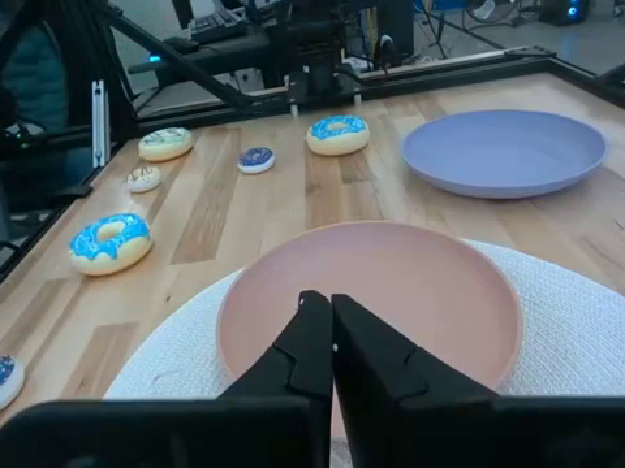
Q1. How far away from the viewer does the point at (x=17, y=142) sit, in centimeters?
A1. 73.6 centimeters

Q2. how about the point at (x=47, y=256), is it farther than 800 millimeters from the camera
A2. no

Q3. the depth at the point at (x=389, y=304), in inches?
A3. 12.1 inches

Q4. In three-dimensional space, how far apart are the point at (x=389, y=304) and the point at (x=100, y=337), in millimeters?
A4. 229 millimeters

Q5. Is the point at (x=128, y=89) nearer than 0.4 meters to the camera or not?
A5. no

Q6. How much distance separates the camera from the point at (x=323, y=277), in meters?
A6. 0.340 meters

